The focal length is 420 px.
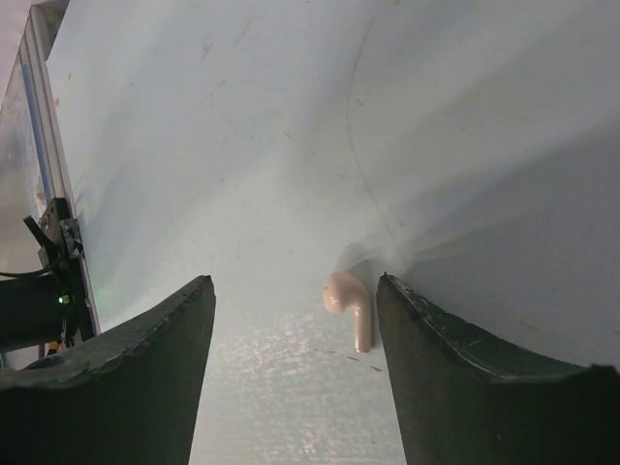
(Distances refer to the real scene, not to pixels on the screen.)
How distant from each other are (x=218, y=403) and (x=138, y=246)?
4.98 inches

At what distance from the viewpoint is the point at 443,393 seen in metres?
0.085

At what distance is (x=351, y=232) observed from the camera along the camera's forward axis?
0.532ft

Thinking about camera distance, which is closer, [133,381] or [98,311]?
[133,381]

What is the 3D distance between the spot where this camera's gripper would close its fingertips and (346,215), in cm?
3.4

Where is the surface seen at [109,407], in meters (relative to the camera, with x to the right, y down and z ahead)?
(-0.032, 0.028, 0.065)

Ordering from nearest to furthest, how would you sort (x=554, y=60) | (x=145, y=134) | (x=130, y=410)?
(x=130, y=410) < (x=554, y=60) < (x=145, y=134)

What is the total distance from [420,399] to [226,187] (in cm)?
15.0

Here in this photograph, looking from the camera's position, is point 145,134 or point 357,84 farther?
point 145,134

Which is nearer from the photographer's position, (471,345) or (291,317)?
(471,345)

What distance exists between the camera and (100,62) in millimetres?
319

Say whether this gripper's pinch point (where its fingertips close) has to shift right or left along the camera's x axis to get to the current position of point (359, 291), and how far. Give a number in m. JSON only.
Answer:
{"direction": "right", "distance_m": 0.024}

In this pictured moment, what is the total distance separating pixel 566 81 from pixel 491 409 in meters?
0.090

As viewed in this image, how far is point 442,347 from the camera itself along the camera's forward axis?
8.5cm

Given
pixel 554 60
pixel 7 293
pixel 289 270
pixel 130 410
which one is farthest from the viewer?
pixel 7 293

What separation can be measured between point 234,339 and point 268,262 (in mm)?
52

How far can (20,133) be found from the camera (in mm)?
480

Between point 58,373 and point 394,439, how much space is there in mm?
128

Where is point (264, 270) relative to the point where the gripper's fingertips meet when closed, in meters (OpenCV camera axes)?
(-0.017, 0.000, 0.050)

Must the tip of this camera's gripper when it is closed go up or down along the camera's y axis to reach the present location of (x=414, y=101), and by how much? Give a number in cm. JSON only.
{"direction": "up", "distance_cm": 6.2}

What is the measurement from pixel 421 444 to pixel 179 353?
2.47 inches

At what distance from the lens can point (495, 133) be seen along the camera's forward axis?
12.3 cm

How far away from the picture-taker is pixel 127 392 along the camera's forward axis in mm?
72

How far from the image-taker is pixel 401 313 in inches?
4.59

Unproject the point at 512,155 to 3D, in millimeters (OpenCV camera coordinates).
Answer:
(58, -22, 120)

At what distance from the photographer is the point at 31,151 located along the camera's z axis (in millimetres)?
456

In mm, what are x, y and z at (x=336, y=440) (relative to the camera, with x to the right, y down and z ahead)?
(11, 87, 174)
